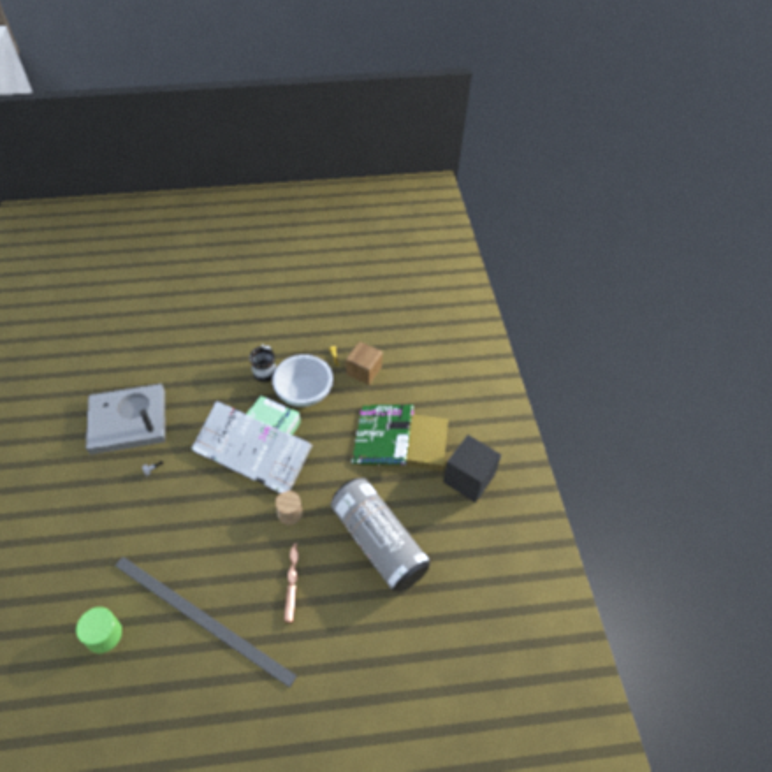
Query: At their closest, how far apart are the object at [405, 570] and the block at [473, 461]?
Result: 9 cm.
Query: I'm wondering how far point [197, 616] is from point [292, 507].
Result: 16 cm.
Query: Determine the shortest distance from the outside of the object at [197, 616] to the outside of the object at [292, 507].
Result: 14 cm.
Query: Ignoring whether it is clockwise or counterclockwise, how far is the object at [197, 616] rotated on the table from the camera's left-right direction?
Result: 30 deg.
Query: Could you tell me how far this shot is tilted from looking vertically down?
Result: 36 deg.
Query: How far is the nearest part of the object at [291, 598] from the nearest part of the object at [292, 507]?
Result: 3 cm.
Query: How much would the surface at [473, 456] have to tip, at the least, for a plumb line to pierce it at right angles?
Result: 0 deg.
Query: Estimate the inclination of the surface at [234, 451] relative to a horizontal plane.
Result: 22 deg.
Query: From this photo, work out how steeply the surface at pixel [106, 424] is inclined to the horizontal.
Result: 0 deg.
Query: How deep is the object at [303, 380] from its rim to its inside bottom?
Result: 3 cm.
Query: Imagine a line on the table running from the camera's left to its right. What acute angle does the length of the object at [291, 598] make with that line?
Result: 90 deg.
